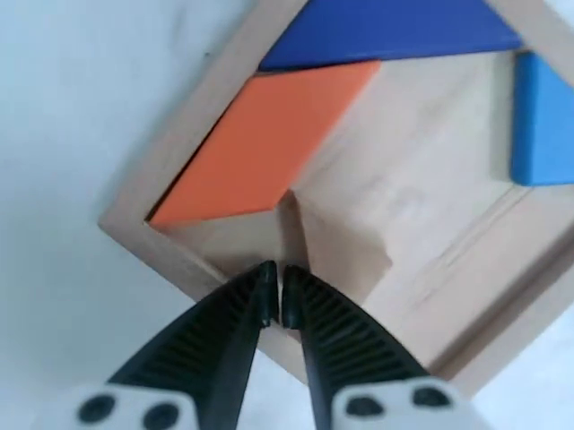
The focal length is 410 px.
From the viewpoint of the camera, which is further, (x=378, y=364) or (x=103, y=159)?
(x=103, y=159)

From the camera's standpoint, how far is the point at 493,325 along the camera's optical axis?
13.0 cm

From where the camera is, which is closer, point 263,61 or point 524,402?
point 263,61

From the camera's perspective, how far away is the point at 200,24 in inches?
4.55

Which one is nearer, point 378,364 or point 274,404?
point 378,364

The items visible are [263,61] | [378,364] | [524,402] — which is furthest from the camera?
[524,402]

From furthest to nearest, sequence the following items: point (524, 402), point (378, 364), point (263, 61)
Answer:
point (524, 402), point (263, 61), point (378, 364)

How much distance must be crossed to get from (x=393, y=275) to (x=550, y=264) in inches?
1.86

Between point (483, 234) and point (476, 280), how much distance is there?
0.015m

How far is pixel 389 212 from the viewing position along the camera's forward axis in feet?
0.412

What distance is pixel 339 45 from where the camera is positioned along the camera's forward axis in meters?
0.108

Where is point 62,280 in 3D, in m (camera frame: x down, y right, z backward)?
(0.023, -0.071, -0.132)

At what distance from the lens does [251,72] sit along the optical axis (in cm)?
11.1

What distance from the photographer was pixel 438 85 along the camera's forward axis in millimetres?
117

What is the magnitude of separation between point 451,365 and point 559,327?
0.126ft

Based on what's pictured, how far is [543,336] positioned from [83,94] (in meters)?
0.165

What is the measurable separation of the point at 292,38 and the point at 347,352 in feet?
0.261

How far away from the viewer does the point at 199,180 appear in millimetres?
116

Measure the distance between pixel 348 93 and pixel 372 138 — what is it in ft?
0.056

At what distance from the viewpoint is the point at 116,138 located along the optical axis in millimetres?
123

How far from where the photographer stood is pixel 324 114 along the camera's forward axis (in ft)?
0.366

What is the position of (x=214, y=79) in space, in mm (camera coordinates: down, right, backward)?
(-36, -18, -112)

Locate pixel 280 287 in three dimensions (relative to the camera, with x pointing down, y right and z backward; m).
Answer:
(0.025, -0.001, -0.130)
